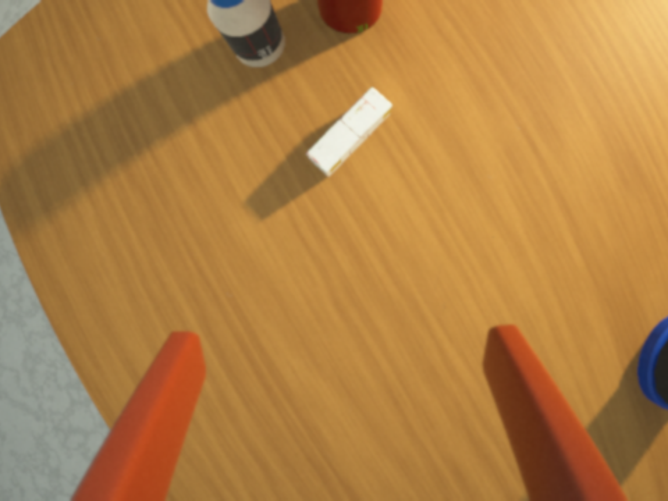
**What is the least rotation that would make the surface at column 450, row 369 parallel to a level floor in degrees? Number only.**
0

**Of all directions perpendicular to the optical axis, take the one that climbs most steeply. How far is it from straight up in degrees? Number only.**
86

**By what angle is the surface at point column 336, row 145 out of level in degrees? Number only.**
0

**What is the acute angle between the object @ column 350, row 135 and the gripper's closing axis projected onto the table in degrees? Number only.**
45

